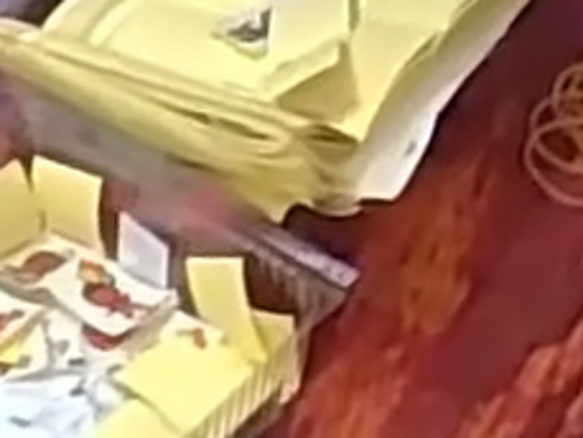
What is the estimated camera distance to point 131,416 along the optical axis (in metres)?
0.58

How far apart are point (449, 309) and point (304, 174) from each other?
107 mm

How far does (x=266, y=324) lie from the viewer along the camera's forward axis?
0.58 metres

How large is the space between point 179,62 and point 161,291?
0.271 ft

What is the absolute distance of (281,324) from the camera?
1.907 feet

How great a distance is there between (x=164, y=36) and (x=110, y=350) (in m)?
0.12

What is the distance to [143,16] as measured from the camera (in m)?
0.66

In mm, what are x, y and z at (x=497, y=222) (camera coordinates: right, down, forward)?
(77, 2, 665)

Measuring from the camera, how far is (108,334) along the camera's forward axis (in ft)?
2.00

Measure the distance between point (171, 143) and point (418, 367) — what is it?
0.391 feet

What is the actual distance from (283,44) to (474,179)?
97mm

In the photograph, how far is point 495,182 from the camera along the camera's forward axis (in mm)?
678

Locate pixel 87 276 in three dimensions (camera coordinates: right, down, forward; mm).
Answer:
(-74, 21, 633)

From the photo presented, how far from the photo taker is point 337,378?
0.61m

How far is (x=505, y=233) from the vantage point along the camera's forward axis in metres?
0.66

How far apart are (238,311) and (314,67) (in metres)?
0.09

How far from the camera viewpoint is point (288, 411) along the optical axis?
1.970 ft

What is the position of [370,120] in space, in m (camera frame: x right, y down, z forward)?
(0.026, -0.033, 0.590)
